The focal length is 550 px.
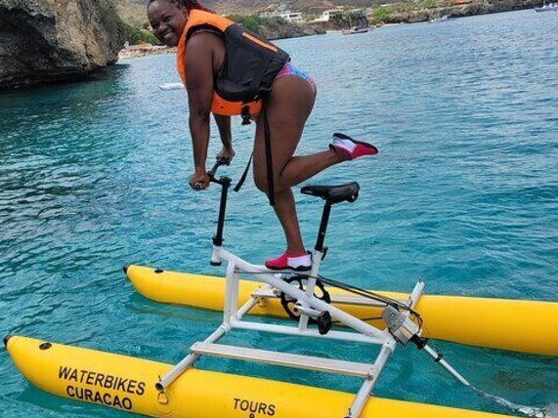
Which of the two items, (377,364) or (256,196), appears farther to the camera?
(256,196)

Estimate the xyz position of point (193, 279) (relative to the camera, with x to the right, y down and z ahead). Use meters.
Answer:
(-1.07, 0.88, 6.82)

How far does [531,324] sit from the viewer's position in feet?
17.1

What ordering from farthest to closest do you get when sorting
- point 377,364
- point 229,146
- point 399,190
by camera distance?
point 399,190 → point 229,146 → point 377,364

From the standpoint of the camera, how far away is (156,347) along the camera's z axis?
6.01m

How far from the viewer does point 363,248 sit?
8.44m

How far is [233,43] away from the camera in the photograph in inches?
175

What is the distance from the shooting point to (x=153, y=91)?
125 feet

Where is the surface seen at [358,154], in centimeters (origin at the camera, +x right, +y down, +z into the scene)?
(62, -43, 442)

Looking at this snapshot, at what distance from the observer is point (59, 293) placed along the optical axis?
7.58 metres

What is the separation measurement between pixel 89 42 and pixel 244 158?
31965 mm

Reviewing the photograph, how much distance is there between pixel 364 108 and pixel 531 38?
36862mm

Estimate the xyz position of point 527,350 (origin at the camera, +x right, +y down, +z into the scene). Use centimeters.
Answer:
(231, 132, 527)

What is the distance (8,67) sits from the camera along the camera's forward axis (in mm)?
37133

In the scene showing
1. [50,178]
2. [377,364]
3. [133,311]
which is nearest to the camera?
[377,364]

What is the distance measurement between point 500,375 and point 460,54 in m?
42.6

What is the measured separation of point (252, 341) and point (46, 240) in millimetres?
5352

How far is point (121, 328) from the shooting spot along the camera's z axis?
6.49 meters

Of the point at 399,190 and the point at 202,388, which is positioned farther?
the point at 399,190

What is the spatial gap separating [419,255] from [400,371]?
2.97m

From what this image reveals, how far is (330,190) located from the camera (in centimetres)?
438

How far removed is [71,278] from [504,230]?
257 inches

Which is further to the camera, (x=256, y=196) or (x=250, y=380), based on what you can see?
(x=256, y=196)
